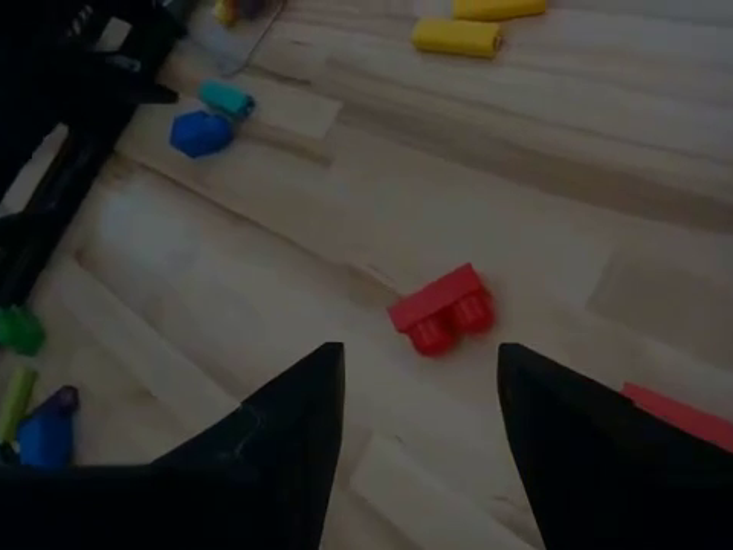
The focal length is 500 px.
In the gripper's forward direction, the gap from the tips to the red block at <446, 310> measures 19.9 cm.
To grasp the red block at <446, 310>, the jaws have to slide right.
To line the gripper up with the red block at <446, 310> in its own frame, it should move 3.3 cm to the right and 7.8 cm down.
